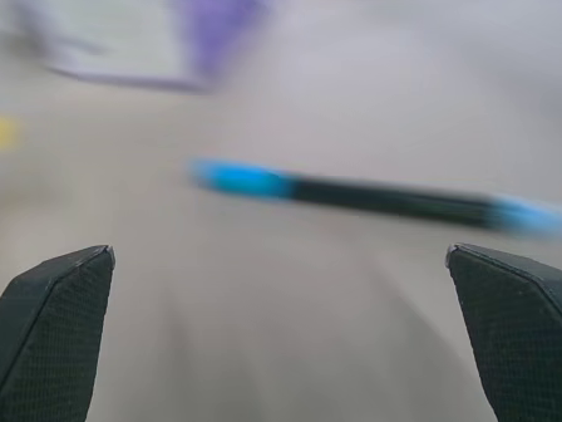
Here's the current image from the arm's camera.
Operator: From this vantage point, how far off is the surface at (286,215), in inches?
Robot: 7.3
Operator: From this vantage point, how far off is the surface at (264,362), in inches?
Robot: 5.5
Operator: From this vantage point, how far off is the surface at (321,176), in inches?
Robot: 7.8
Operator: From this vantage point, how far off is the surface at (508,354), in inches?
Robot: 3.2
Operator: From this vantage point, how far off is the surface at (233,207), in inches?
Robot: 7.4
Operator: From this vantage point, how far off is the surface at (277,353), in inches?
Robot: 5.6
